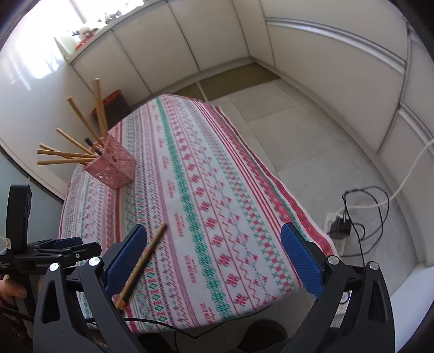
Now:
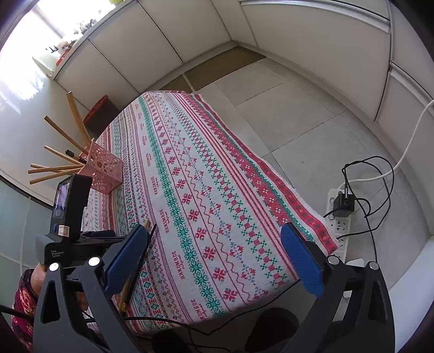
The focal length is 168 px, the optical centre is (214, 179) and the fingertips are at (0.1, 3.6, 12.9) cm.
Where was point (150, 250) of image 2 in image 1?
[160, 251]
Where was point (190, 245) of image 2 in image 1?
[205, 250]
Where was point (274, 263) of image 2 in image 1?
[285, 272]
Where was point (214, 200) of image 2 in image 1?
[233, 211]
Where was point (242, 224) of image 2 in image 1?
[259, 236]
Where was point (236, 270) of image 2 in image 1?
[249, 277]
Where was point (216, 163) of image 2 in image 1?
[237, 177]
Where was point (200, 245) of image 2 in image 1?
[215, 251]
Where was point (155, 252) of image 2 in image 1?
[165, 254]
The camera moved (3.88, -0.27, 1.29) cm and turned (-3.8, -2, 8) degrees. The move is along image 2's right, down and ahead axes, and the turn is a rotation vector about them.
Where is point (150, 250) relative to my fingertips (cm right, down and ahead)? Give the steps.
Same point in image 1: (160, 251)
Lens distortion: too large to triangulate
Depth by eye ~ 22.6 cm
Right of the camera ~ -9.7 cm
Down from the camera ~ 10.8 cm
From the fingertips = (right, down, depth) - fingertips = (-9.7, 10.8, 22.6) - (0.1, 3.6, 12.9) = (-9.8, 7.2, 9.7) cm
Is that point where the fingertips would close? no
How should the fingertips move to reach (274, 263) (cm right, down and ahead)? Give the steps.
Same point in image 1: (285, 272)
Lens distortion: too large to triangulate
Depth by eye ~ 15.1 cm
Right of the camera ~ 6.3 cm
Down from the camera ~ 8.8 cm
From the fingertips = (right, down, depth) - fingertips = (6.3, 8.8, 15.1) - (0.1, 3.6, 12.9) = (6.2, 5.2, 2.2) cm
Is that point where the fingertips would close? no
